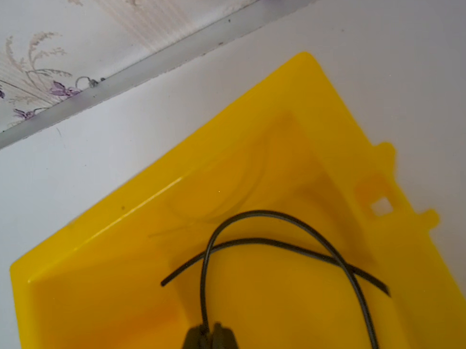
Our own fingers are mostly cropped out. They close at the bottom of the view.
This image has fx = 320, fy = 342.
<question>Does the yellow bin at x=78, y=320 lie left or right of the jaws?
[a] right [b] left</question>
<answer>b</answer>
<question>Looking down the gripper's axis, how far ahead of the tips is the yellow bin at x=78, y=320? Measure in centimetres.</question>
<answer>1.5 cm</answer>
